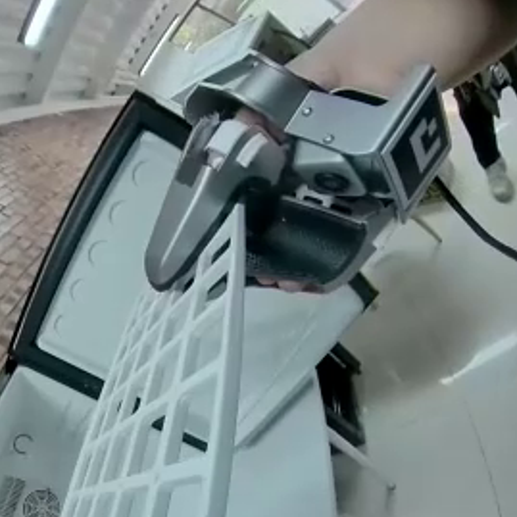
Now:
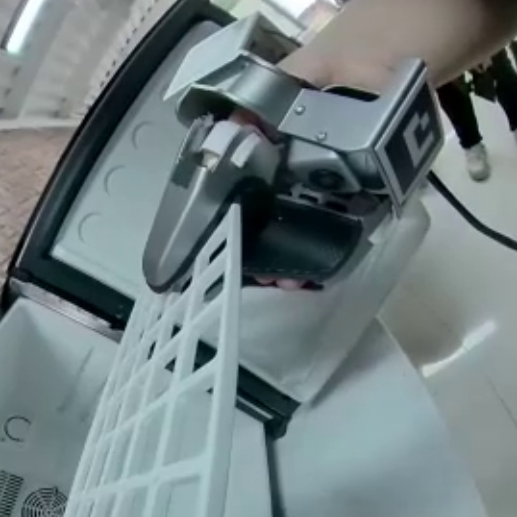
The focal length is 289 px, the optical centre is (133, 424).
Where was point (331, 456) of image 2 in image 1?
[248, 492]
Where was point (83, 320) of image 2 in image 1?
[63, 384]
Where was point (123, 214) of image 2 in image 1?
[85, 315]
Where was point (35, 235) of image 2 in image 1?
[23, 332]
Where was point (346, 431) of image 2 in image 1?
[263, 475]
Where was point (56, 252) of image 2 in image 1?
[39, 344]
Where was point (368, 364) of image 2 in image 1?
[292, 422]
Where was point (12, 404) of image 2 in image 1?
[20, 425]
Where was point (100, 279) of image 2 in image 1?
[71, 363]
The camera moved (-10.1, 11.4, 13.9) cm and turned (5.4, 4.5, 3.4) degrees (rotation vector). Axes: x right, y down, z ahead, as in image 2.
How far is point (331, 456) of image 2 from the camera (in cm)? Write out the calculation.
Match in image 1: (248, 492)
Lens distortion: too large to triangulate
Estimated depth ~ 36.2 cm
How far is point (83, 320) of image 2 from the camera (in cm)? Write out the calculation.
Match in image 1: (63, 384)
Lens distortion: small
Without the rotation = (63, 384) rotated by (-5.4, -4.5, -3.4) degrees = (38, 416)
Parallax in y = 416 - 320 = 96 px
Pixels from centre = 416 - 424 = -8 px
Depth = (focal length * move down - pixels from centre * move ahead) / parallax = (289 * 11.4 - (-8) * 13.9) / 96 = (3294.6 - (-111.2)) / 96 = 3405.8 / 96 = 35.5 cm
